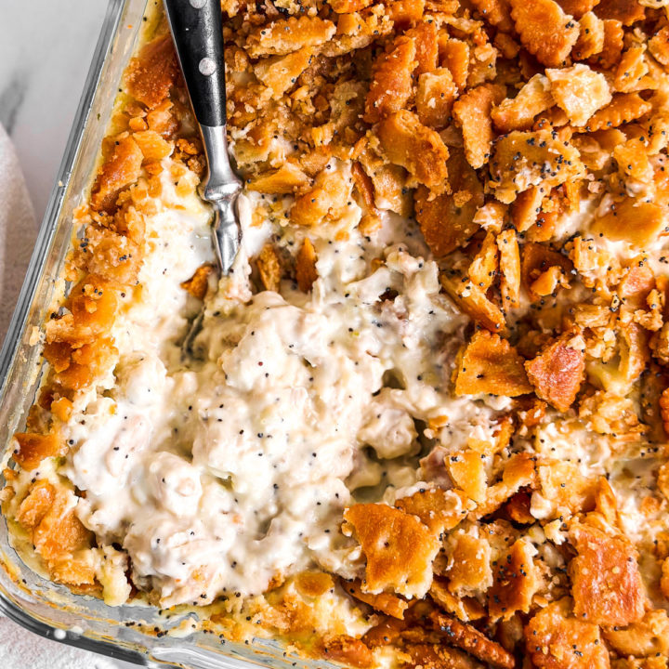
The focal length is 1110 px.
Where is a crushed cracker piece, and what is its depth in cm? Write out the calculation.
Location: (390, 551)
Endpoints: (361, 504), (424, 594)
Size in the image = sqrt((424 - 361)^2 + (594 - 504)^2) = 110 px
True size ≈ 3.7 cm
Depth = focal length * true size / size in the image = 1110 * 3.7 / 110 = 37.3 cm
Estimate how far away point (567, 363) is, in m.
0.379
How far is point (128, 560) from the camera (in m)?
0.383
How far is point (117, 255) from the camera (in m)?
0.374
